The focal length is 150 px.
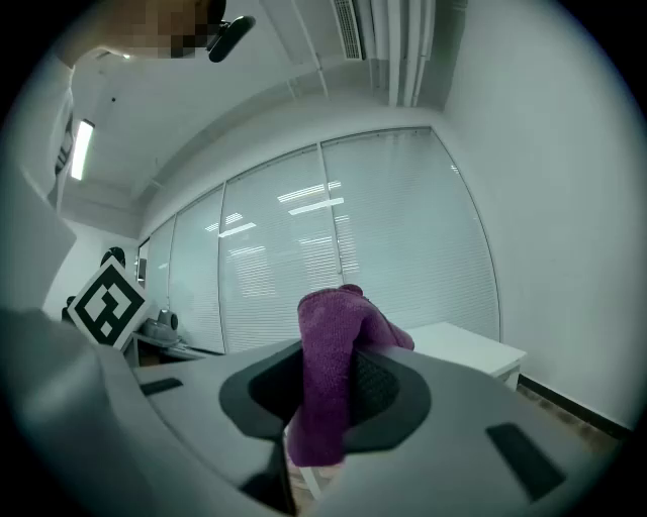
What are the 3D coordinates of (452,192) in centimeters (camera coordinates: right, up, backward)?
(93.7, 49.2, -87.1)

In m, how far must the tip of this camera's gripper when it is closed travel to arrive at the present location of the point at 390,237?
0.977

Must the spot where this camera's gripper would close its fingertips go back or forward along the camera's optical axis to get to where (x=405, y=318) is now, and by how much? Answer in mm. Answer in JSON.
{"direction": "forward", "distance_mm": 744}

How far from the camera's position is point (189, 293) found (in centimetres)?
135.4

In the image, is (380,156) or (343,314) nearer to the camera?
(343,314)

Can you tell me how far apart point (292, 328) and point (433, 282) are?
0.988 m

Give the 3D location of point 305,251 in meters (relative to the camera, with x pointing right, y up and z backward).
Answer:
(-0.134, 0.052, -1.081)

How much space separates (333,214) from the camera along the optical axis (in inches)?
42.58

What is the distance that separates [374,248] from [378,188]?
46.6 cm

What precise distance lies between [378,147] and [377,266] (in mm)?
1009

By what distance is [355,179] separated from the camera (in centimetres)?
109.2

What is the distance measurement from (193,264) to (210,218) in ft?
1.792

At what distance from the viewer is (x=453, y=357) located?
15.50 inches

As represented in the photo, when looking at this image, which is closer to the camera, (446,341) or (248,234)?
(446,341)

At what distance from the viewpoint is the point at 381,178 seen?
1.037 meters

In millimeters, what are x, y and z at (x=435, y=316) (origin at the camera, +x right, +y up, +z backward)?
(693, -360, -799)

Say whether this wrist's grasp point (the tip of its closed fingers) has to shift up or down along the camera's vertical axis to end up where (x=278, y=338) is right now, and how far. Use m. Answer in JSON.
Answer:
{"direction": "down", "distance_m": 0.534}

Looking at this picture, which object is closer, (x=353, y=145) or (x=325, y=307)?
(x=325, y=307)

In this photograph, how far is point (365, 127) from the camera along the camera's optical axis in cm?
114.7

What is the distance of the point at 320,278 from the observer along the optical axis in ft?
3.347

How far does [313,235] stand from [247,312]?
32.23 inches

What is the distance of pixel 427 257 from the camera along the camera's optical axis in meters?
0.870

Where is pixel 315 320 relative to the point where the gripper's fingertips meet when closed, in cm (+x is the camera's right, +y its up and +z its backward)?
(0.2, 1.6, 1.9)

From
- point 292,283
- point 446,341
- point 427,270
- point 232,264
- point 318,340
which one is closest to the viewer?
point 318,340

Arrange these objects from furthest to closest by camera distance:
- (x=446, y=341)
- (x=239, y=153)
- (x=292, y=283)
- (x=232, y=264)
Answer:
(x=239, y=153) → (x=232, y=264) → (x=292, y=283) → (x=446, y=341)

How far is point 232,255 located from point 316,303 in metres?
1.433

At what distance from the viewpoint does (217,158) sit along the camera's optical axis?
1.638 m
